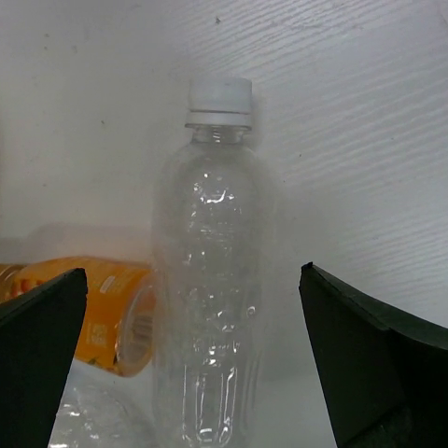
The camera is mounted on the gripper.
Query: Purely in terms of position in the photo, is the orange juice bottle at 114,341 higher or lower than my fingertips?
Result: The orange juice bottle at 114,341 is lower in the photo.
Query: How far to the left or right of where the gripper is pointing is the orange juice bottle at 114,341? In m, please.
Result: Roughly 0.043 m left.
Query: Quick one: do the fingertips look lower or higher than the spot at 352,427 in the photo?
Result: In the photo, the fingertips appear higher than the spot at 352,427.
